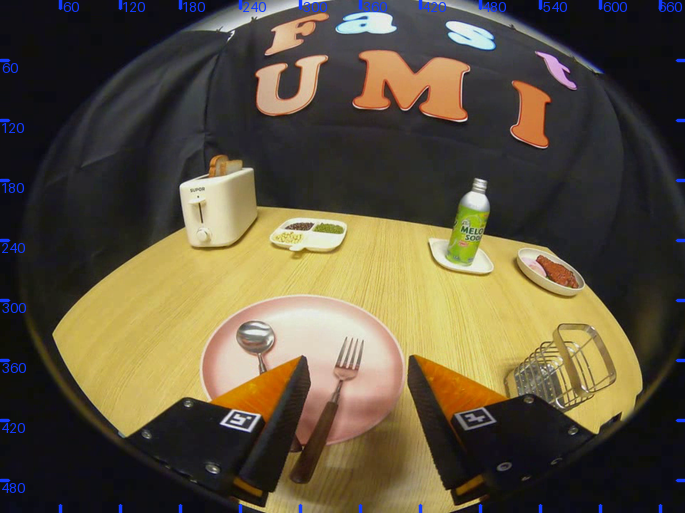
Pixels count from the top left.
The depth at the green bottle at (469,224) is 39.2 centimetres.
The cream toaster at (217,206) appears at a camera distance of 40.9 centimetres.
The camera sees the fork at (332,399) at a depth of 18.1 centimetres.
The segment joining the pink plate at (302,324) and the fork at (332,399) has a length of 11.6 centimetres.
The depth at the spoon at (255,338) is 23.5 centimetres.
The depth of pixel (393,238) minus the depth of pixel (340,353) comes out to 32.3 centimetres.
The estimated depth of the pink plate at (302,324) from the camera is 27.4 centimetres.
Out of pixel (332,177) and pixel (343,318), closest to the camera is pixel (343,318).
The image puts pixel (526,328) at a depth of 26.2 centimetres.
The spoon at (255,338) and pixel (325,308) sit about 9.9 centimetres from each other.
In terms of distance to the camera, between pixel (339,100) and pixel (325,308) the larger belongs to pixel (339,100).
